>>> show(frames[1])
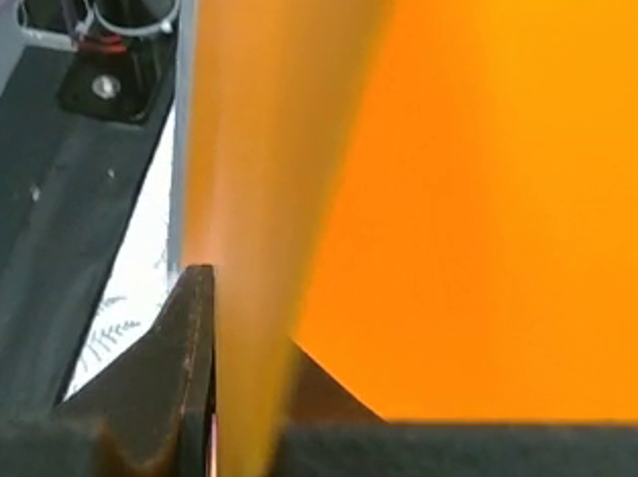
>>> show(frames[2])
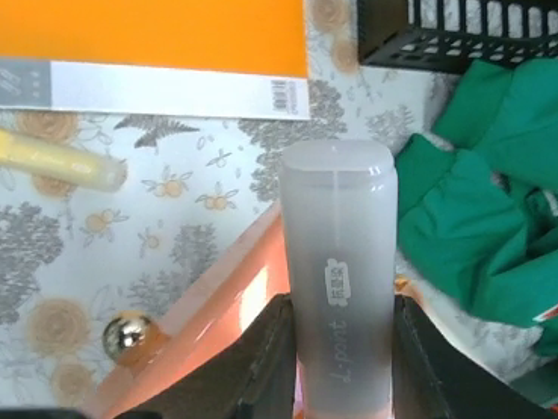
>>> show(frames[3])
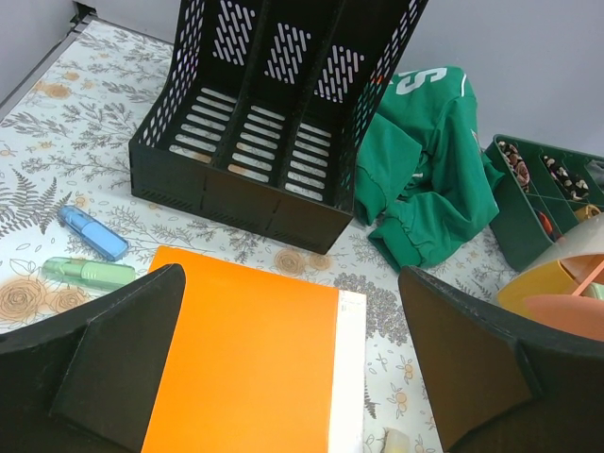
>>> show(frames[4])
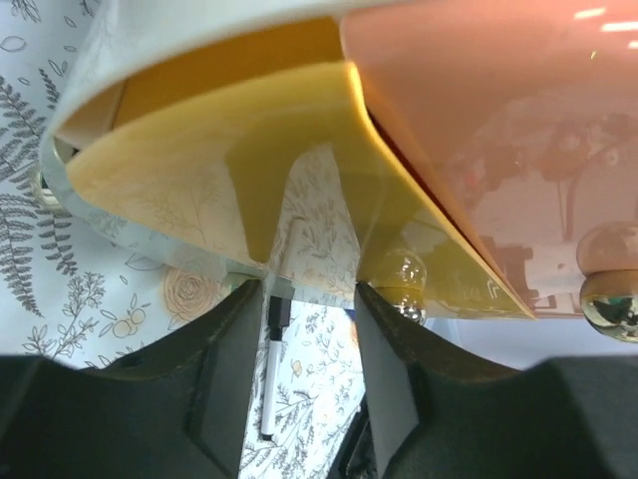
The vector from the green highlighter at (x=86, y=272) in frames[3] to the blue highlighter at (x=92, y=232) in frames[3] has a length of 47 mm.
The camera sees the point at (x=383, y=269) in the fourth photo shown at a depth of 123 mm.
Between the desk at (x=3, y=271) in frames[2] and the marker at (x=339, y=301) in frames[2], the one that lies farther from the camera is the desk.
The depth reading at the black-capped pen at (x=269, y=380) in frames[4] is 289 mm.
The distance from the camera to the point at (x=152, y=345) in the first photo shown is 101 mm.
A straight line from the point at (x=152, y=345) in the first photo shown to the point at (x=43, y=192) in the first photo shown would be 454 mm long.
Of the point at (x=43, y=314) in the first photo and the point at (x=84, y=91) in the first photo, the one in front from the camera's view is the point at (x=43, y=314) in the first photo.
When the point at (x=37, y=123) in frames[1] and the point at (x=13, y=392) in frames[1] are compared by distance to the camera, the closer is the point at (x=13, y=392) in frames[1].
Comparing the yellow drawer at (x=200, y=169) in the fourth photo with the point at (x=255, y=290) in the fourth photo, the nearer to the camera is the yellow drawer at (x=200, y=169) in the fourth photo.
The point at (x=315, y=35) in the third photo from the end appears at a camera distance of 500 mm.
